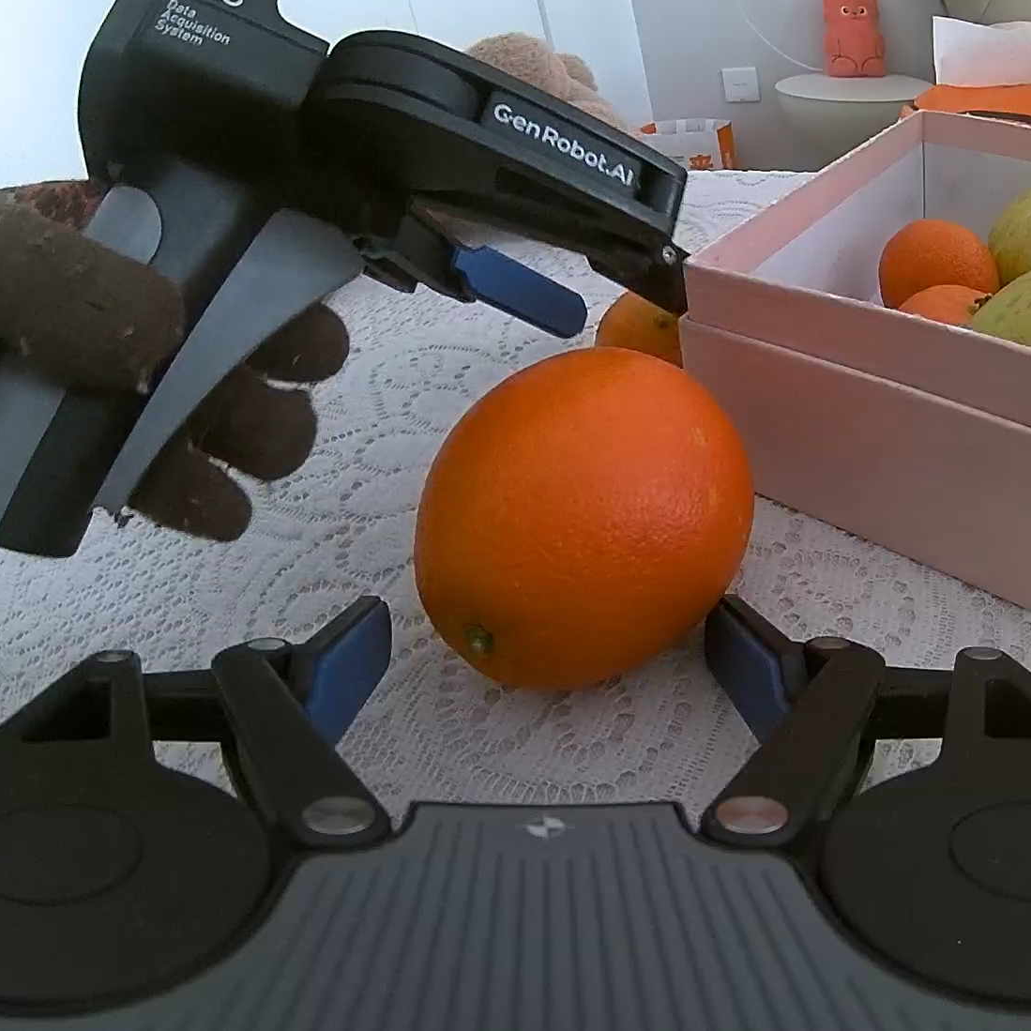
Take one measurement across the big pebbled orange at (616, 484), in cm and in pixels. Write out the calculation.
Real size ≈ 6.6 cm
Edge pixels: (453, 647), (708, 393)
Apparent size = √((708 - 453)² + (647 - 393)²) = 360 px
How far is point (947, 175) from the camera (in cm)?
26.4
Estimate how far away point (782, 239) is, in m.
0.20
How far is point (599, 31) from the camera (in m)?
1.34
